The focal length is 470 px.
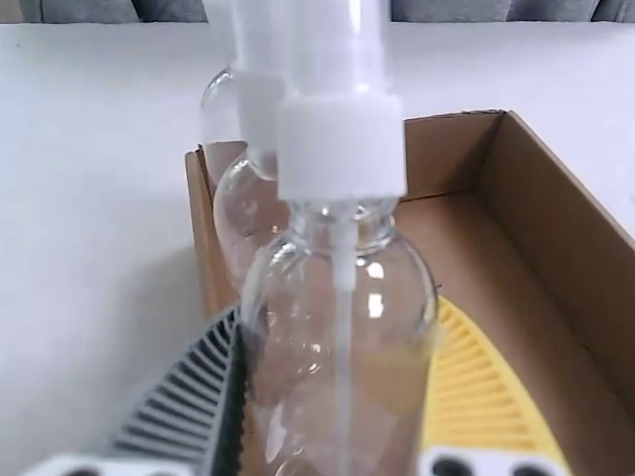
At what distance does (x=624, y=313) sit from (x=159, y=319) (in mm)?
222

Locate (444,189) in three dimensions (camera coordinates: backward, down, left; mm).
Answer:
(-315, -32, -85)

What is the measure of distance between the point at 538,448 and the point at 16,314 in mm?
256

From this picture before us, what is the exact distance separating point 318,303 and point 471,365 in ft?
0.12

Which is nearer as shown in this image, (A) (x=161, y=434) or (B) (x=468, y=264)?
(A) (x=161, y=434)

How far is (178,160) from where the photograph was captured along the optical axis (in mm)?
340

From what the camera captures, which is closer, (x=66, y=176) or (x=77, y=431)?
(x=77, y=431)

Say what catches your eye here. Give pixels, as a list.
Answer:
- clear bottle (337, 301)

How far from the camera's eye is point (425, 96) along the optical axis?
0.39 meters

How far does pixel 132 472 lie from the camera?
7.4 centimetres

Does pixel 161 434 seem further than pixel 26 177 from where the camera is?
No

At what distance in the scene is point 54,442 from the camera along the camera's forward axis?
202mm

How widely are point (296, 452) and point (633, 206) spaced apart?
0.944ft

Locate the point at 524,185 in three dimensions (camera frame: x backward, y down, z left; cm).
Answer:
(-27.2, -3.0, -11.9)

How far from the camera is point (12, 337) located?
0.776 feet

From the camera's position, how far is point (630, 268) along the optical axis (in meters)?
0.21

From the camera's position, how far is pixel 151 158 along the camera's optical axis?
1.120 feet

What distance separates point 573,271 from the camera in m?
0.24
